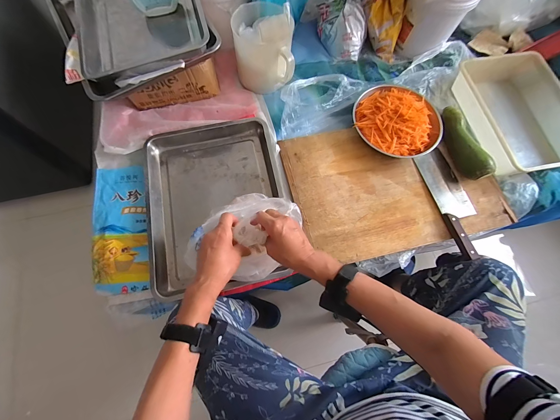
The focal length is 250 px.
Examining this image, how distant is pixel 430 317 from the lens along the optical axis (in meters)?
0.323

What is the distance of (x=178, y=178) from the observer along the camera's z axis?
690mm

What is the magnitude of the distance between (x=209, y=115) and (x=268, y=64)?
218mm

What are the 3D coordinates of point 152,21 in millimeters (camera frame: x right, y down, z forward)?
(-331, -492, 655)

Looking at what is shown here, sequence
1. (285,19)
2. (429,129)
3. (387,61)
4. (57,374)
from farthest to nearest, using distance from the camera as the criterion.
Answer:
(57,374)
(387,61)
(429,129)
(285,19)

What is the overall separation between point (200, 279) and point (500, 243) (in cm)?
268.4

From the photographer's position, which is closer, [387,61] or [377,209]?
[377,209]

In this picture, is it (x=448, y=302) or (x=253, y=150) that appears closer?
(x=448, y=302)

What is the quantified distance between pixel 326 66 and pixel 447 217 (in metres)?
0.607

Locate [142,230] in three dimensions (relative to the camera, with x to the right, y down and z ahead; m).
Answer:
(-0.352, 0.052, 0.642)

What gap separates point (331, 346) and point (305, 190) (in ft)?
1.895

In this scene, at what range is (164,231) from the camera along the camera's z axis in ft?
2.069

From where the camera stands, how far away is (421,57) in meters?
0.822

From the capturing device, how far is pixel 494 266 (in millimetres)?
533

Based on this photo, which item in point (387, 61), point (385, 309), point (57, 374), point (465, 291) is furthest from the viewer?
point (57, 374)

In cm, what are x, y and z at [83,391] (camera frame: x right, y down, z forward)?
(-84.7, 78.1, 108.4)

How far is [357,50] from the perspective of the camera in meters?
0.830

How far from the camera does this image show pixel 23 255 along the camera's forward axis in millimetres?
1017

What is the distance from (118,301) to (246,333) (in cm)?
31.7

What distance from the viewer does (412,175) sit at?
2.284ft

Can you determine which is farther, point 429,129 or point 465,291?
point 429,129

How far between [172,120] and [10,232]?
92.2 cm

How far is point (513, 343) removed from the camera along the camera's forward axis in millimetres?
448
